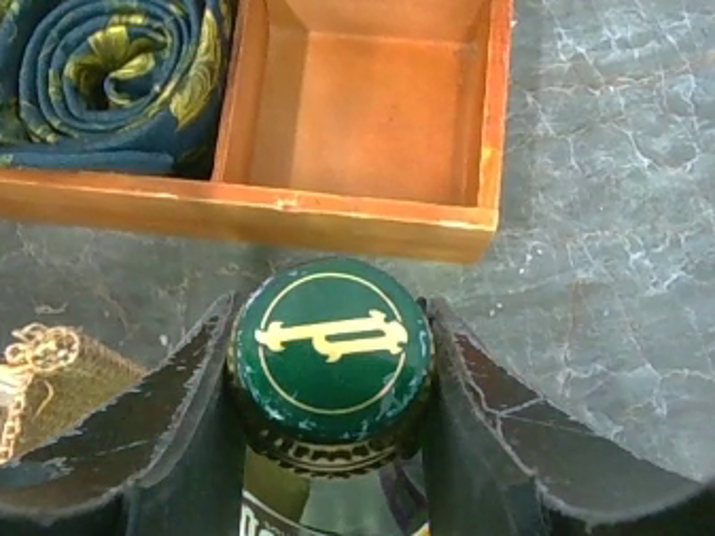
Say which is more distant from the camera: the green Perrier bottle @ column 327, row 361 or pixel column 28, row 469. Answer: green Perrier bottle @ column 327, row 361
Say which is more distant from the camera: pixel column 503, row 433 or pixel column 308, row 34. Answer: pixel column 308, row 34
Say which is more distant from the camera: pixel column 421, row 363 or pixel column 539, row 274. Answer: pixel column 539, row 274
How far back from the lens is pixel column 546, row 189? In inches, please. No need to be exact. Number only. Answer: 12
